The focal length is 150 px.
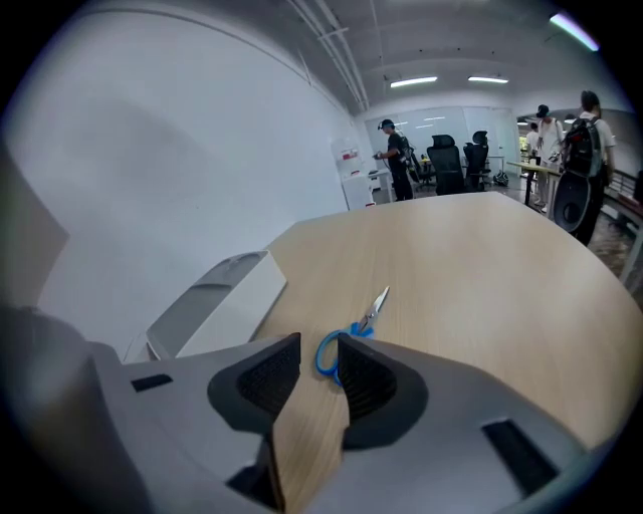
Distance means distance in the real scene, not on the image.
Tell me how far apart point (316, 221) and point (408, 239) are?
46.3 cm

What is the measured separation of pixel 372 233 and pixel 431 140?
4816 millimetres

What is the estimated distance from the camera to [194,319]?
0.560ft

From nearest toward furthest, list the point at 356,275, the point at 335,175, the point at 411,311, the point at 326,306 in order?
1. the point at 411,311
2. the point at 326,306
3. the point at 356,275
4. the point at 335,175

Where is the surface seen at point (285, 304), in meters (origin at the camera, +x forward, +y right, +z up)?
(0.276, -0.066, -0.088)

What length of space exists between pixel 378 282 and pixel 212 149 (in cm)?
68.6

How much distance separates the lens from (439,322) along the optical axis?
148mm

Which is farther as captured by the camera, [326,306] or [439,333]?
[326,306]

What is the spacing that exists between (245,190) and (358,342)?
0.665 m

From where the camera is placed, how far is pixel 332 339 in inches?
7.33

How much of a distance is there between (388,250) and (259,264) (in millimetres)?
267

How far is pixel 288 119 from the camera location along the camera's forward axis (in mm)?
821

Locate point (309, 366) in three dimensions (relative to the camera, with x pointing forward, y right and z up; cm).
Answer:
(16.1, -1.3, -13.3)

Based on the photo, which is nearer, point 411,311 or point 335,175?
point 411,311

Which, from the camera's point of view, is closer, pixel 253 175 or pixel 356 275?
pixel 356 275

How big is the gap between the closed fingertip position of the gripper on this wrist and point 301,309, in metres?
0.152

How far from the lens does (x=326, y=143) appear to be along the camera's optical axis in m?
1.350

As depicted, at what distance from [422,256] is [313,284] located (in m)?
0.222

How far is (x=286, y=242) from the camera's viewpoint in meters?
0.590

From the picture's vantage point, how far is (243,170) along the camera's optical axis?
543 millimetres

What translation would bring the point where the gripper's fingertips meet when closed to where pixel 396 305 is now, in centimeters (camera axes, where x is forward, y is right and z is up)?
(8.9, 11.4, -1.4)

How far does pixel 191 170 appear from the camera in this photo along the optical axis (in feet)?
1.175

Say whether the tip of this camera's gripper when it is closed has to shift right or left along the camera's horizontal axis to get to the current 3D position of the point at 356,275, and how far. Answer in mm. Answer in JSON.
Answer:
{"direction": "right", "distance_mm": 75}

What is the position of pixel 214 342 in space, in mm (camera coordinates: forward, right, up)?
(163, -142, -114)

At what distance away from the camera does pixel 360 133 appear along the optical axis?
3.363 m

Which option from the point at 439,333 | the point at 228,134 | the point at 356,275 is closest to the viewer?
the point at 439,333

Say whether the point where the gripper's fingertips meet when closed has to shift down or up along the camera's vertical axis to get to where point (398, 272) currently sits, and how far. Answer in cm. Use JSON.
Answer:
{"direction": "up", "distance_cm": 2.8}
